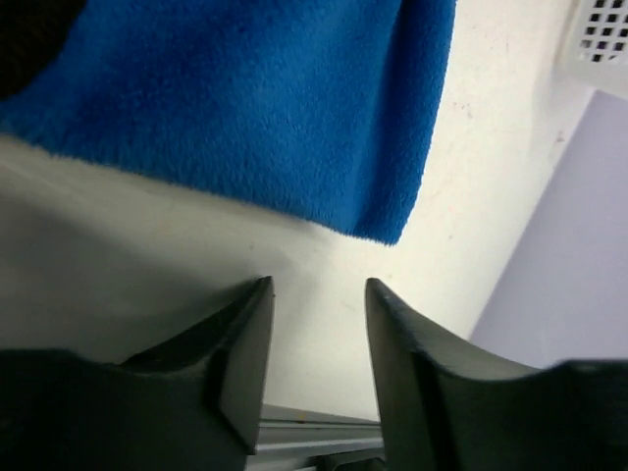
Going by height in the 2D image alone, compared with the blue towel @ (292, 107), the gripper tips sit lower.
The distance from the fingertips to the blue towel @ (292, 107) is 3 in.
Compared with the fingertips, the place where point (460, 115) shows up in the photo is higher.
